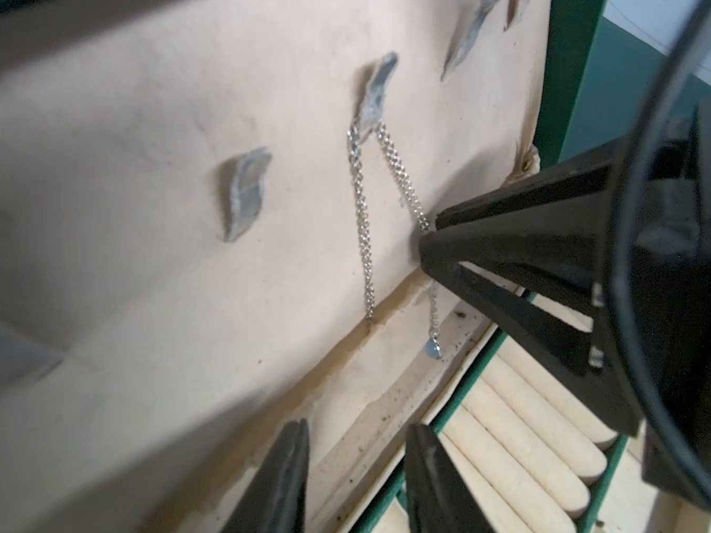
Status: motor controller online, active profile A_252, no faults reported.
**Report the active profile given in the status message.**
A_252

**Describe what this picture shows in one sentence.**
A silver chain hangs from one of several small grey hooks on a pale cream surface, with dark gripper fingers nearby and cream padded rolls edged in green at the lower right.

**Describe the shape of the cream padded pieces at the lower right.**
They are long, rounded rolls lying side by side.

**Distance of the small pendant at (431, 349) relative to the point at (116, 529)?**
12.6 centimetres.

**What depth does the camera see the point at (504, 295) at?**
12.3 centimetres.

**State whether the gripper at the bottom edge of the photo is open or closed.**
It is open.

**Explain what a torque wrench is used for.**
A torque wrench is used to tighten a bolt or nut to a specific torque.

